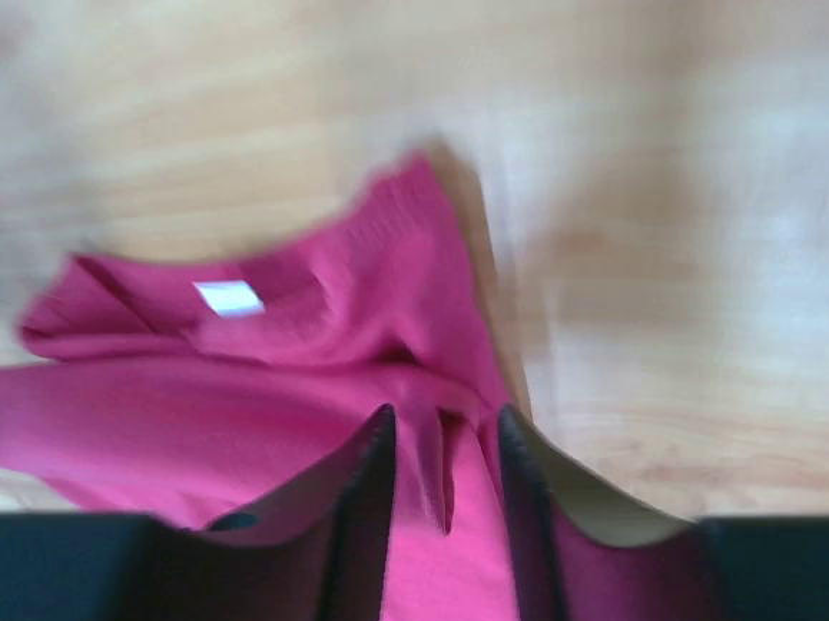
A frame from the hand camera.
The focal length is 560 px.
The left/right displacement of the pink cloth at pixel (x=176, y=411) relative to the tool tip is 9 cm left.
